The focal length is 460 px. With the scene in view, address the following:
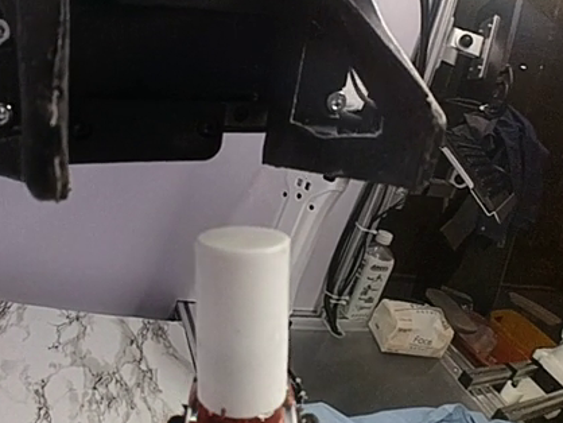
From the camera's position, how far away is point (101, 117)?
4.85 inches

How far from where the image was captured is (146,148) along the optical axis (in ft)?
0.44

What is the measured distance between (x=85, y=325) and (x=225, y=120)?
581mm

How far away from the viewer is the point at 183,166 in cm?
67.0

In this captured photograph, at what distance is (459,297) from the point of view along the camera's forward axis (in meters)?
1.62

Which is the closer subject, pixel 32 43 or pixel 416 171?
pixel 32 43

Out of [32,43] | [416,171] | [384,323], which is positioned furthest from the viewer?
[384,323]

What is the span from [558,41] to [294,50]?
3.66 meters

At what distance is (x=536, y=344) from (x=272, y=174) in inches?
52.90

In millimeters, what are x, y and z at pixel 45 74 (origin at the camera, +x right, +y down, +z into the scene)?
(-30, -18, 52)

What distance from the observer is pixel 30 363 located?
1.652 feet

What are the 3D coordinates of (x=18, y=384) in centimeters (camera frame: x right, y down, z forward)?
(-31.7, 21.6, 46.3)

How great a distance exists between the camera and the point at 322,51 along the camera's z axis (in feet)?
0.41

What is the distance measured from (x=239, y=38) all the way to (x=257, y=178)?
58.6 centimetres

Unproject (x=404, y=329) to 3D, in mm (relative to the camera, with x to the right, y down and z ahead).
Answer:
(230, 217, 805)

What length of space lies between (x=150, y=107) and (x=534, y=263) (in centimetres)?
416.6

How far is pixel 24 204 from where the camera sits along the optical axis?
59.5cm

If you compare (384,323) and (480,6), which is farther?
(384,323)

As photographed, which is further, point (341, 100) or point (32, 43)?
point (341, 100)

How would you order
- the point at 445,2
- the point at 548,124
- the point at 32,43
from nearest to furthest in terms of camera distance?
the point at 32,43
the point at 445,2
the point at 548,124

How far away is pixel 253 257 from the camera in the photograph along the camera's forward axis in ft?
0.22

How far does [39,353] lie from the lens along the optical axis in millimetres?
527

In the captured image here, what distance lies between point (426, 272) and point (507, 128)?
566 mm
